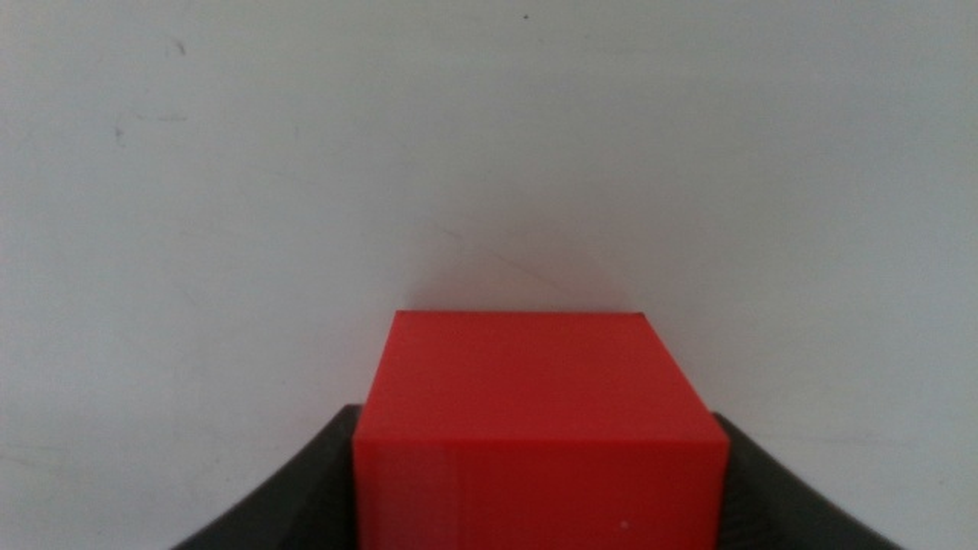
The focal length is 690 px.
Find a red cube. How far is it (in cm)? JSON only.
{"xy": [541, 440], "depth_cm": 9.4}
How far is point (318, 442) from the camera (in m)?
0.10
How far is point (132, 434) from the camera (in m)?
0.15
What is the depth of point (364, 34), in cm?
12.5
